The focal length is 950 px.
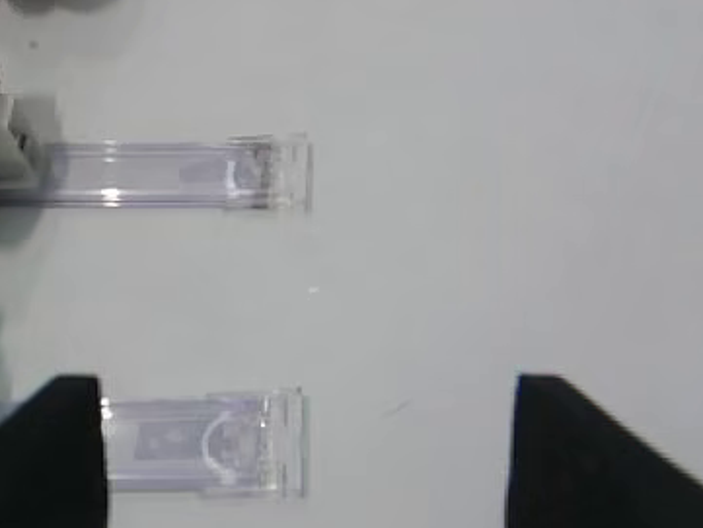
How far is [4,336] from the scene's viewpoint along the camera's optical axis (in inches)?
14.66

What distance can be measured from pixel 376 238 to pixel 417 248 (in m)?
0.017

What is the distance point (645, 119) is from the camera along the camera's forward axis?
43.1 cm

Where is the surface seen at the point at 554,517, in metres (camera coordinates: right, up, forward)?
(0.022, -0.027, 0.106)

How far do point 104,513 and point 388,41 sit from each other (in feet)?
1.221

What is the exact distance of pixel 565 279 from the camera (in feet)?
1.265

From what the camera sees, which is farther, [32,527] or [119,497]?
[119,497]

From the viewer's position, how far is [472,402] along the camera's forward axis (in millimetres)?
356

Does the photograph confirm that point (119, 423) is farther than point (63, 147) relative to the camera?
No

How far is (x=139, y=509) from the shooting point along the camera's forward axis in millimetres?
334

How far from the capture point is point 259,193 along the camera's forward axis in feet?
1.346

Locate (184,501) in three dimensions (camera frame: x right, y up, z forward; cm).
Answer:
(-5.9, -8.4, 33.5)

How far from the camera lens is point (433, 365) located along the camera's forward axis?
364mm

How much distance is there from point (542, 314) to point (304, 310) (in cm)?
9.3

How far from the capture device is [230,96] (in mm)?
442

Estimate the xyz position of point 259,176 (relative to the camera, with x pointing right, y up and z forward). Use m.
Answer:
(-0.040, 0.039, 0.416)

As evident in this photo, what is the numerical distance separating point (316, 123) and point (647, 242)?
15.2 cm

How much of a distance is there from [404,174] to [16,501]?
0.337 metres

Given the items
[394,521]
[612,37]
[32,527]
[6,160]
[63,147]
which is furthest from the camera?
[612,37]

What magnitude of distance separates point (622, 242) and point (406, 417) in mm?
120

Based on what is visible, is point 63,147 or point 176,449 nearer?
point 176,449

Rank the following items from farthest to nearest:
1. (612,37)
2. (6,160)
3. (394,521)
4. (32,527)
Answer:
(612,37)
(6,160)
(394,521)
(32,527)

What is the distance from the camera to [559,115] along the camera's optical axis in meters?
0.433
